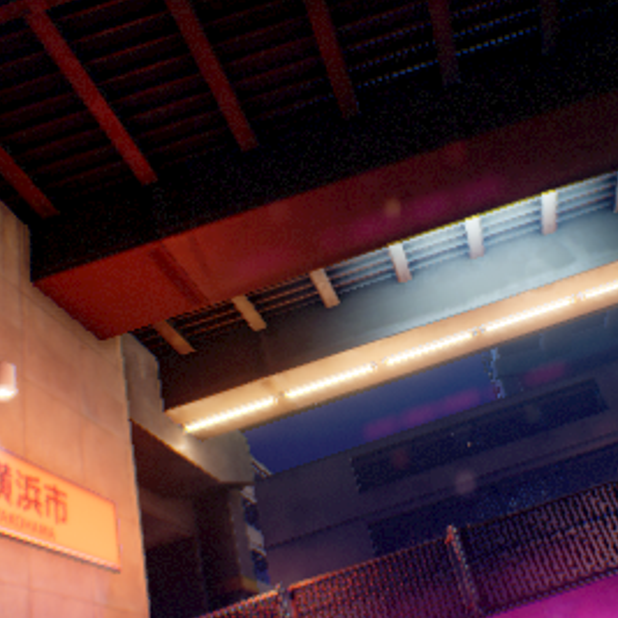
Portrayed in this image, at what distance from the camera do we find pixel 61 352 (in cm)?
1269

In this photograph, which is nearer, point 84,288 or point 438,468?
point 84,288

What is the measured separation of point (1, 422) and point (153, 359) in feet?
23.6

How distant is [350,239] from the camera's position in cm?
1323

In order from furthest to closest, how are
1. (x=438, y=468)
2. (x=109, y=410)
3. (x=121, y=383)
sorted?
(x=438, y=468)
(x=121, y=383)
(x=109, y=410)

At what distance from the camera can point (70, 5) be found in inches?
425

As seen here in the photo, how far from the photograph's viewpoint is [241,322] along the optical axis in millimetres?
17701

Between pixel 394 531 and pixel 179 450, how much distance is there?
1675 cm

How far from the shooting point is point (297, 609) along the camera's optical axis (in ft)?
33.7

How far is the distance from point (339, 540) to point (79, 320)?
793 inches

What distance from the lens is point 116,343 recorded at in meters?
15.0

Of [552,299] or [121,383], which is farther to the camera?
[552,299]

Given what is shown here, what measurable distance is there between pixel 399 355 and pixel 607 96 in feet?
26.0

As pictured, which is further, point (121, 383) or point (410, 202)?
point (121, 383)

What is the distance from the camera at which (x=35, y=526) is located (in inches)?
400

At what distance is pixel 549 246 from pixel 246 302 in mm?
6932

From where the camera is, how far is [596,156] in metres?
12.5

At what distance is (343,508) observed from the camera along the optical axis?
31.3 metres

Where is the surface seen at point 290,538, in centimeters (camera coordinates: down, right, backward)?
(966, -57, -3136)

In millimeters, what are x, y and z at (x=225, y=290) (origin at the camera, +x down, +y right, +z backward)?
(-313, -1394, -13786)

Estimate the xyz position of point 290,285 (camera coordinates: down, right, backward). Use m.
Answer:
(-0.50, -0.30, -16.89)

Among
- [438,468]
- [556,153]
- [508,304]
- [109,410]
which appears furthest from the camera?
[438,468]

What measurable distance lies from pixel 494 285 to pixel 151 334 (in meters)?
7.77
